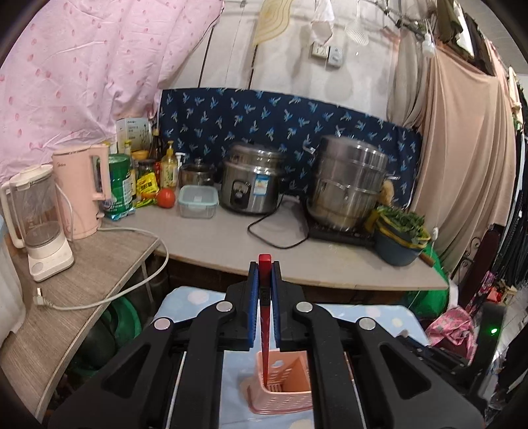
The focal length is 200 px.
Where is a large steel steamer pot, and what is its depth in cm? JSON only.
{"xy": [349, 172], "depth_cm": 61.4}
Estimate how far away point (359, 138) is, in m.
0.903
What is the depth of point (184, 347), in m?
0.059
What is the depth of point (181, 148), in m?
1.008
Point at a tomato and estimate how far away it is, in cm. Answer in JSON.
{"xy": [165, 197], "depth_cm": 70.7}
